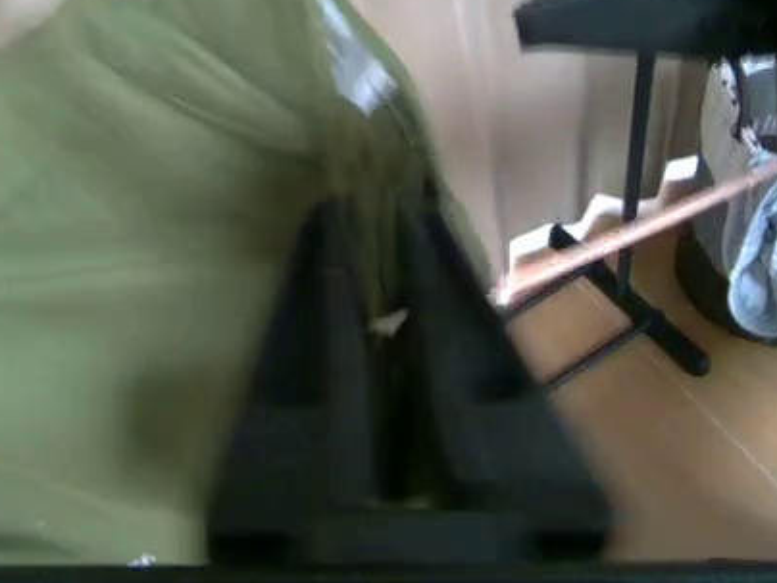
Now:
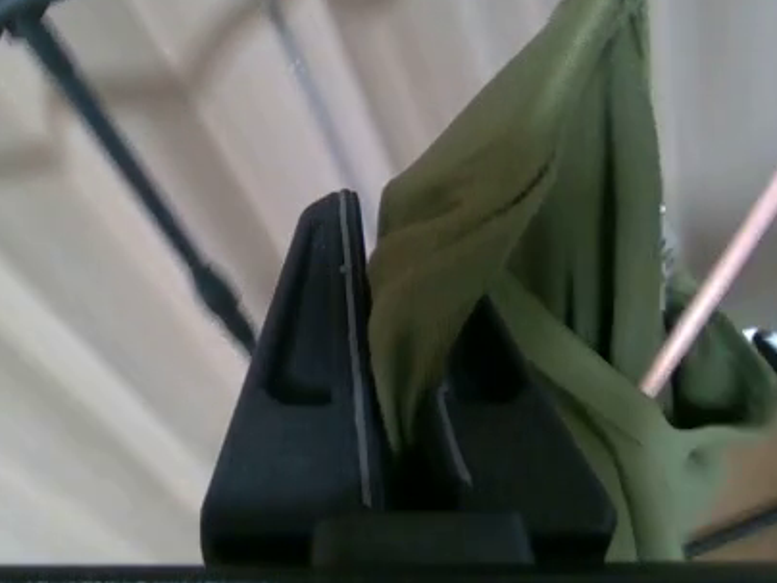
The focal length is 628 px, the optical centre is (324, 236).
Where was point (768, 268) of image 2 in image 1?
[557, 166]
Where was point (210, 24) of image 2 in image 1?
out of view
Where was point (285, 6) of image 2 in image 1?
out of view
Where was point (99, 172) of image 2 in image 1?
out of view
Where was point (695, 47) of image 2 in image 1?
out of view
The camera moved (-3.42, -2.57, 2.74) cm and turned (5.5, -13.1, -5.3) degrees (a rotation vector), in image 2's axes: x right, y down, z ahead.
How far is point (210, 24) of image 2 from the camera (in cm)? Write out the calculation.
Same point in image 1: out of view, so can't triangulate
Depth by eye ≈ 64.1 cm
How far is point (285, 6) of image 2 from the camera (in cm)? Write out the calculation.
Same point in image 1: out of view, so can't triangulate
Depth by eye ≈ 62.1 cm
